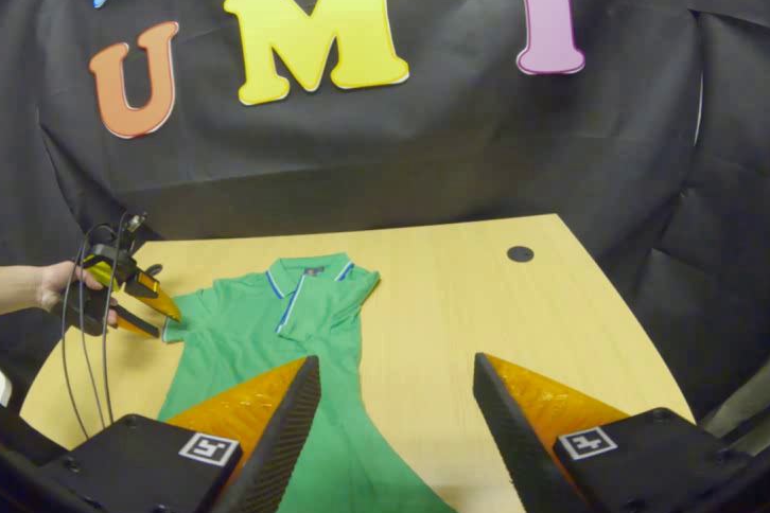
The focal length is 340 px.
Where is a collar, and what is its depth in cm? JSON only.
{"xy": [290, 272], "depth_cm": 65.2}
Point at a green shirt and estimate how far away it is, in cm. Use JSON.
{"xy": [276, 315], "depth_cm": 54.2}
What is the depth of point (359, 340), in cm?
47.2
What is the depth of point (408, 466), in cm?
27.4
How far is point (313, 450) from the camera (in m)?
0.301
